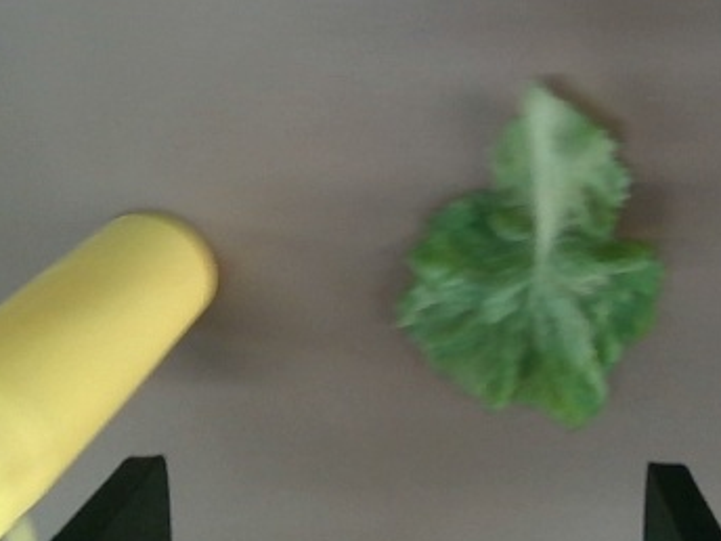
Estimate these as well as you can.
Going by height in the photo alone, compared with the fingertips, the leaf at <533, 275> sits higher.
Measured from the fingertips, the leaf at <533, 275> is 21.1 centimetres away.
